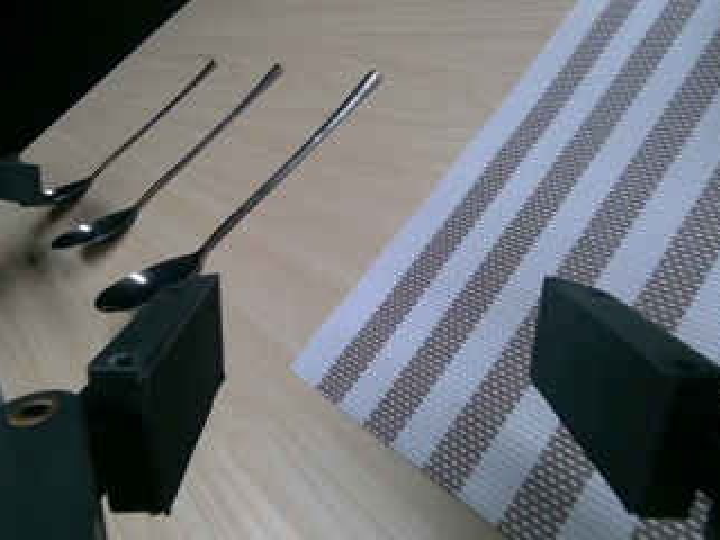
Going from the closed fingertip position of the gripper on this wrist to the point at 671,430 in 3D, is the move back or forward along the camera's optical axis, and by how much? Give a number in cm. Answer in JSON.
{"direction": "back", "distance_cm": 4.6}

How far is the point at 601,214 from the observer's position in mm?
155

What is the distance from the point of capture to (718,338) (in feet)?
0.398

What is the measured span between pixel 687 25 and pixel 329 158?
0.150 meters

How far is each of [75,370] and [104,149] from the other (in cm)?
23.2

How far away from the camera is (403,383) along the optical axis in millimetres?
149

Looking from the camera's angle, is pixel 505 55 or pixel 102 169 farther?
pixel 102 169

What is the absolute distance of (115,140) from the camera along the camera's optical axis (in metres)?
0.387

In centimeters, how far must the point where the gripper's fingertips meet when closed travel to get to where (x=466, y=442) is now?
5.0

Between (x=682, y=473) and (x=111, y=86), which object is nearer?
(x=682, y=473)

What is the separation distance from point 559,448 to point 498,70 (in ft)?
0.549

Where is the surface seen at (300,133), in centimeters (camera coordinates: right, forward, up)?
(-3.3, 26.5, 7.4)

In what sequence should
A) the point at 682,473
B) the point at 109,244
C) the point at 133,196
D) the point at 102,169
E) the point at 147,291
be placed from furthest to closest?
the point at 102,169 > the point at 133,196 > the point at 109,244 > the point at 147,291 > the point at 682,473

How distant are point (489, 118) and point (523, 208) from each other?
0.055 metres

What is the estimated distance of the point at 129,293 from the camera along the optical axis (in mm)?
213

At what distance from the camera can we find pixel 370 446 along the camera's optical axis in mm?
141

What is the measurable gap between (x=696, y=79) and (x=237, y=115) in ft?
0.798

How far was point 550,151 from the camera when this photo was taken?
18.0 cm

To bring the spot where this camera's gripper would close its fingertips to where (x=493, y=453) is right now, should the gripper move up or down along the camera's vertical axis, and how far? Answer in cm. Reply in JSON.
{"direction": "down", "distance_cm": 4.0}

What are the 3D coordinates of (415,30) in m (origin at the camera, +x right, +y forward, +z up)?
(0.031, 0.279, 0.136)

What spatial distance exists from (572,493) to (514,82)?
0.165 metres

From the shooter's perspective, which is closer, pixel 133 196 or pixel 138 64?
pixel 133 196

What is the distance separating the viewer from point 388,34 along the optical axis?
0.949ft

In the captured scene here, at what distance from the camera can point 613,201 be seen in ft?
0.513

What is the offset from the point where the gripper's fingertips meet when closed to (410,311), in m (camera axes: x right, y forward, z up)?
(0.015, 0.051, -0.007)

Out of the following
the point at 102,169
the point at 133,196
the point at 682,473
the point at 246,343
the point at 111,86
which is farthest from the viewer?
the point at 111,86

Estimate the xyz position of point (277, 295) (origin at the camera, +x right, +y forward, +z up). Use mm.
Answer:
(-33, 195, -10)
